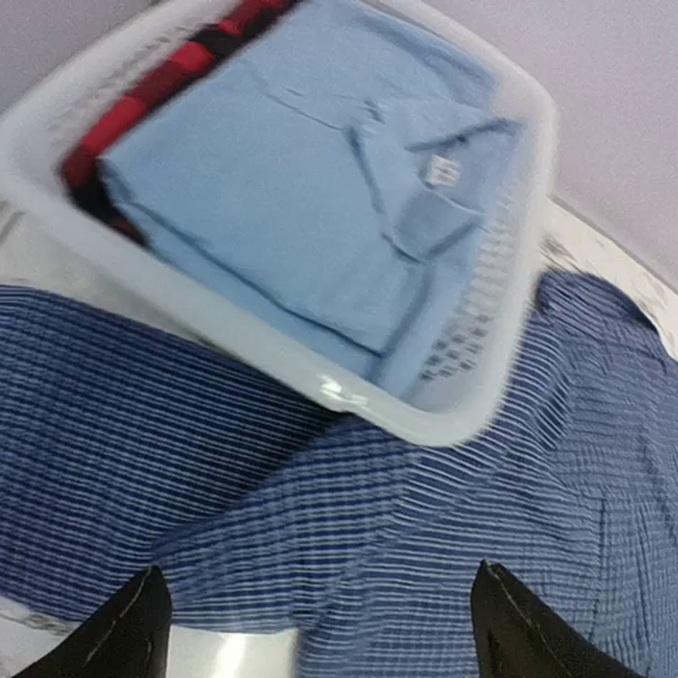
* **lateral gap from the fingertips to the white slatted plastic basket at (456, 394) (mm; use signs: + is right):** 60
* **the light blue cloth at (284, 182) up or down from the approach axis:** up
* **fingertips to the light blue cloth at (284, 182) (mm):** 239
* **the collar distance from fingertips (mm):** 386
